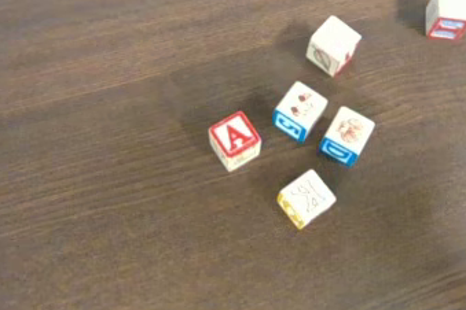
If a gradient fades the image to black at its top edge, which of the pale block located at (307,198) or the bird cube located at (301,107) would be dimmed more? Answer: the bird cube
If only the right half of the picture were kept, would the pale block located at (307,198) be cropped out? Answer: no
